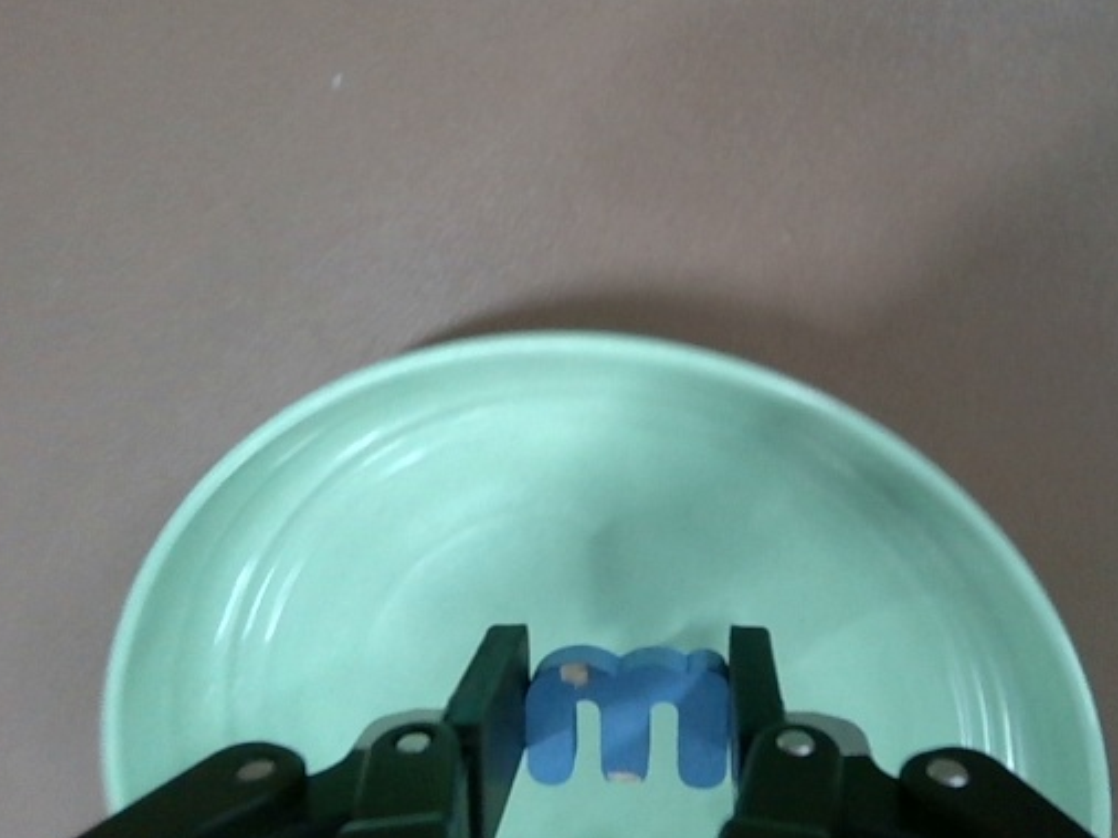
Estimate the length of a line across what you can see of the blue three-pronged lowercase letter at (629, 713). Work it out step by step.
Real span ≈ 2.3 cm
Edges: (627, 779), (631, 653)
Span in pixels = sqrt((631 - 627)^2 + (779 - 653)^2) = 126 px
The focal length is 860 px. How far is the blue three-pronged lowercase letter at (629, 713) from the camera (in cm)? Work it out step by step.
Distance from the camera = focal length * real span / span in pixels = 860 * 2.3 / 126 = 15.7 cm
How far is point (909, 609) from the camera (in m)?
0.174
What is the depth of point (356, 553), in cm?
18.4
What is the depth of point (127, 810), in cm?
10.1
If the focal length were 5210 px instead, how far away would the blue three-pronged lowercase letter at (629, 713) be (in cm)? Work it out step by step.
Distance from the camera = focal length * real span / span in pixels = 5210 * 2.3 / 126 = 95.1 cm
